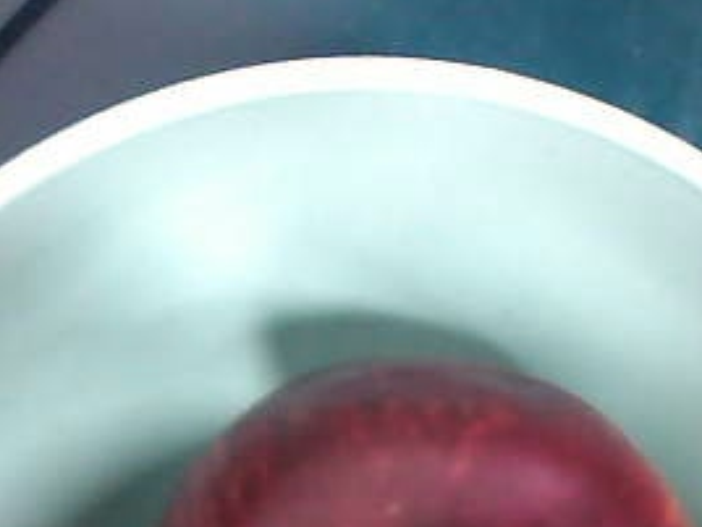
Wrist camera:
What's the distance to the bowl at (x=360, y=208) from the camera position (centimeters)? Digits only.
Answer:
14.1
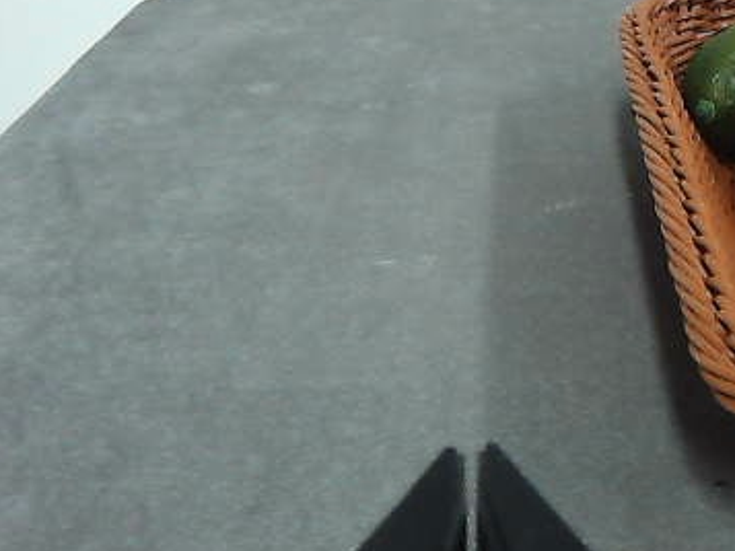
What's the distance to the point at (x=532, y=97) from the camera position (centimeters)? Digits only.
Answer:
48.6
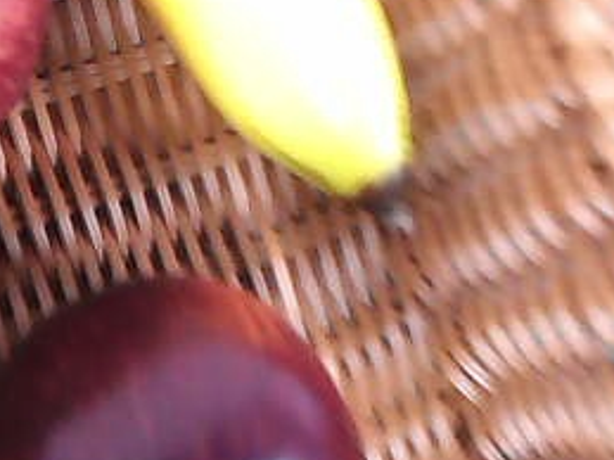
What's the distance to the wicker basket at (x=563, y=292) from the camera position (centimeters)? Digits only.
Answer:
19.8
